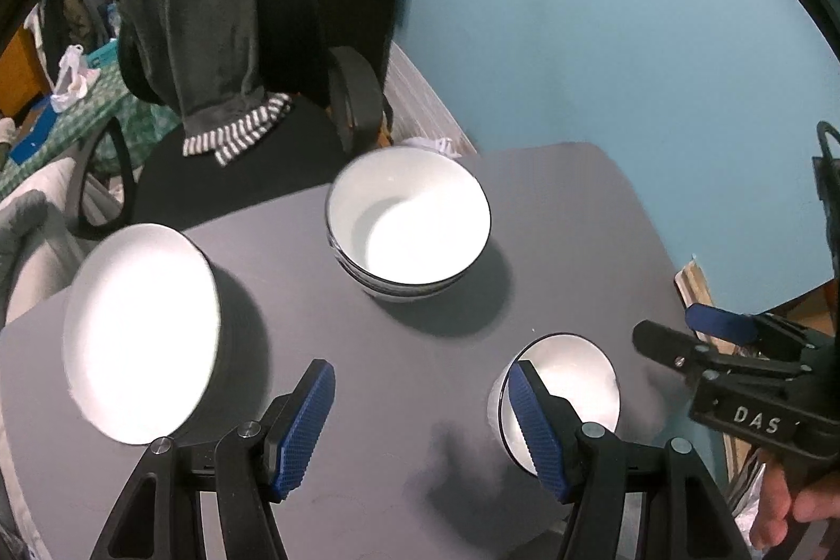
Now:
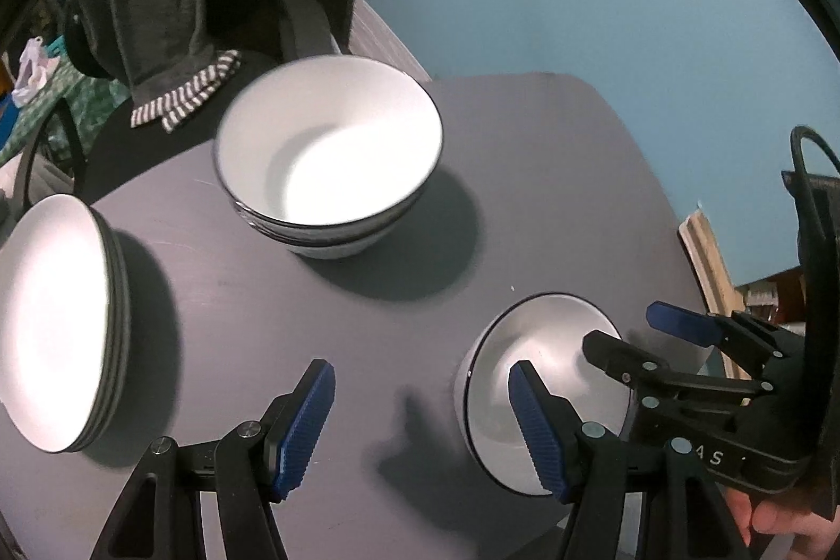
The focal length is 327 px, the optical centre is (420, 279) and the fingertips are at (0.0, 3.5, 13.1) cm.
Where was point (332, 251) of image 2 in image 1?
[401, 299]
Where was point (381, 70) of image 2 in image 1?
[444, 163]
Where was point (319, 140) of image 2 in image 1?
[392, 208]
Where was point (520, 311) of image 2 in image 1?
[538, 346]
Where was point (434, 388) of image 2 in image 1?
[474, 411]
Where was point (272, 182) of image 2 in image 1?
[357, 240]
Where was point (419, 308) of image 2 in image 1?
[463, 343]
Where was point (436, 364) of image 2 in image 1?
[475, 391]
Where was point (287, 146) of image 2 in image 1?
[368, 212]
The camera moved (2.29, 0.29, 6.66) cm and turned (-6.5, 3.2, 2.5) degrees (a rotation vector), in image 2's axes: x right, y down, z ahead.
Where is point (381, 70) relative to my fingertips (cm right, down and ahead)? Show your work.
Match in image 1: (444, 163)
Lens distortion: too large to triangulate
Estimated depth ~ 15.1 cm
Right of the camera ~ -2.1 cm
Down from the camera ~ -11.4 cm
Offset = (right, down, depth) - fingertips = (-2.1, -11.4, 15.1) - (0.0, 3.5, 13.1) = (-2.1, -14.9, 2.0) cm
Between the fingers? no
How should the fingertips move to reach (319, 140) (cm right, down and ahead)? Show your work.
Match in image 1: (392, 208)
Lens distortion: too large to triangulate
Estimated depth ~ 19.2 cm
Right of the camera ~ -6.6 cm
Down from the camera ~ -9.0 cm
Offset = (right, down, depth) - fingertips = (-6.6, -9.0, 19.2) - (0.0, 3.5, 13.1) = (-6.6, -12.5, 6.1) cm
Between the fingers? no
